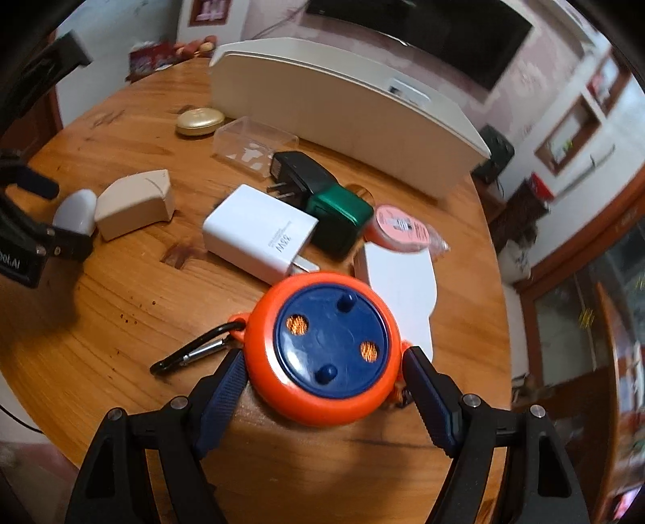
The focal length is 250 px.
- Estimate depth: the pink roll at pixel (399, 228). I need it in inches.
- The camera is 7.0 inches from the pink roll at pixel (399, 228).
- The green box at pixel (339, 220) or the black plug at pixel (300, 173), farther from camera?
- The more distant is the black plug.
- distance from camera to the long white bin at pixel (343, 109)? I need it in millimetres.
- I'd say 186 millimetres.
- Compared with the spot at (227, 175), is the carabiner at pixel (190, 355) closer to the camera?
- yes
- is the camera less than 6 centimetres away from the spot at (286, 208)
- no
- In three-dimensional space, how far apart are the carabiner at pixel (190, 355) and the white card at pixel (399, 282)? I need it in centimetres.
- Around 12.4 centimetres.
